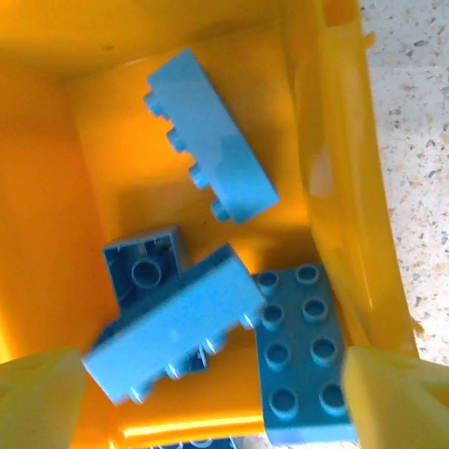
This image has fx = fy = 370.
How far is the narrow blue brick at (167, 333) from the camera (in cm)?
12.5
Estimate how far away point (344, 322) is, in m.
0.131
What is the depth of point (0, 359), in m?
0.110
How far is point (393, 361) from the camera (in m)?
0.079
